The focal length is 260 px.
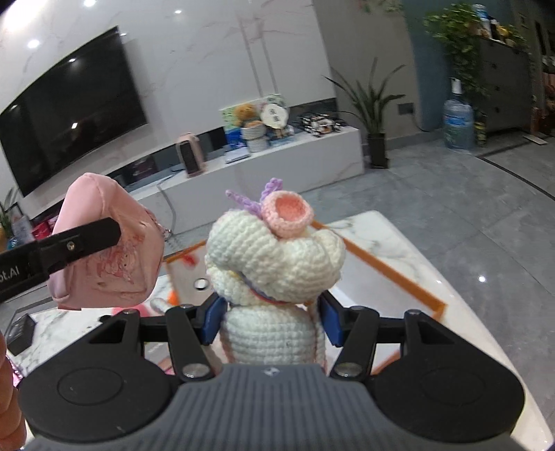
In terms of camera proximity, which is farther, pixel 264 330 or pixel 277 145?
pixel 277 145

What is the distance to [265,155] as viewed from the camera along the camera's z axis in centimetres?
139.4

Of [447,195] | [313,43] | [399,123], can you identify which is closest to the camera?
[447,195]

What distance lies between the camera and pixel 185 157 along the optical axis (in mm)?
1310

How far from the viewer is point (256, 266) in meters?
0.096

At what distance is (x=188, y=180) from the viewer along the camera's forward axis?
53.89 inches

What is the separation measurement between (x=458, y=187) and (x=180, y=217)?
162.7 centimetres

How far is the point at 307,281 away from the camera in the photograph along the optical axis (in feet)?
0.320

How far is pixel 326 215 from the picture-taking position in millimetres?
1293

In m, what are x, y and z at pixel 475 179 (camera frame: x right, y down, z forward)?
(1.233, -0.329, 1.209)

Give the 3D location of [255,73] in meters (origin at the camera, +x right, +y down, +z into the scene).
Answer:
(-0.103, -0.969, 1.363)

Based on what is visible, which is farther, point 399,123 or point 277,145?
point 399,123

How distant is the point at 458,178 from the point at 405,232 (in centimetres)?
68.3

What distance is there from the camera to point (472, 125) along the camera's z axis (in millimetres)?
1418

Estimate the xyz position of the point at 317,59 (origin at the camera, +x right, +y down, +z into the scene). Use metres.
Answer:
(0.287, -1.109, 1.371)

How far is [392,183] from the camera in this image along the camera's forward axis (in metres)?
1.402

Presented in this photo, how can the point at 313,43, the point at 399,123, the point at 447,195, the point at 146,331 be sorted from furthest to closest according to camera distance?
the point at 399,123 → the point at 313,43 → the point at 447,195 → the point at 146,331

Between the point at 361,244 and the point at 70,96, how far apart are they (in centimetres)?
172.9

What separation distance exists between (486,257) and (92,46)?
7.388 ft

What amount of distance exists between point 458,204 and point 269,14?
153.4 cm

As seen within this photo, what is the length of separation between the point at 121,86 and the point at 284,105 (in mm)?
992

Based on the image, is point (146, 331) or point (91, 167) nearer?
point (146, 331)

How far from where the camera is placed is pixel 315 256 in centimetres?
9.8
